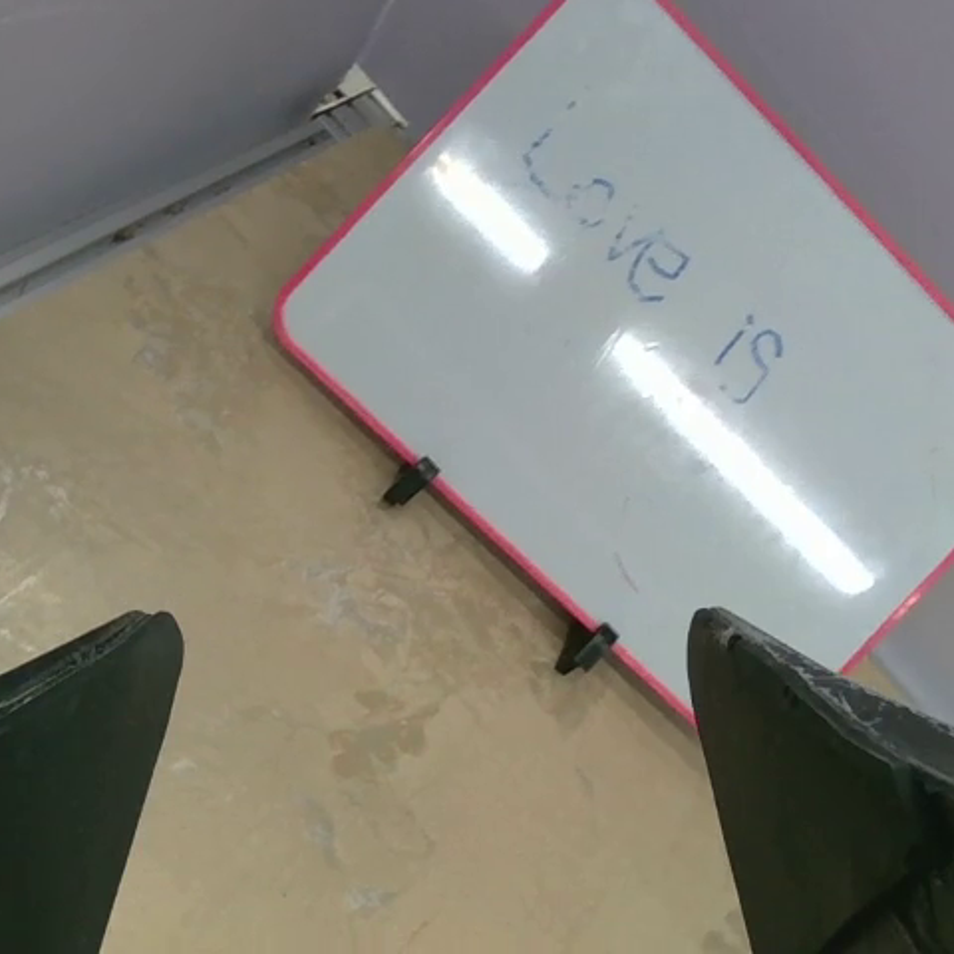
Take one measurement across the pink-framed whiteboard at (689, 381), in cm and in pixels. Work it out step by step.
True span: about 41.0 cm
Endpoints: (431, 132), (914, 598)
Span in pixels = sqrt((914 - 431)^2 + (598 - 132)^2) = 671 px
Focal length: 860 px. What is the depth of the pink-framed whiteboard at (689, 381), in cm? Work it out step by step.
Distance = focal length * true span / span in pixels = 860 * 41.0 / 671 = 52.5 cm
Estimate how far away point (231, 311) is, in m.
0.510
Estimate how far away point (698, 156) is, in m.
0.497
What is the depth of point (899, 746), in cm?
8.5
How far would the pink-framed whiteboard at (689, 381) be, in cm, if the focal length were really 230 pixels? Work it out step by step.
Distance = focal length * true span / span in pixels = 230 * 41.0 / 671 = 14.1 cm
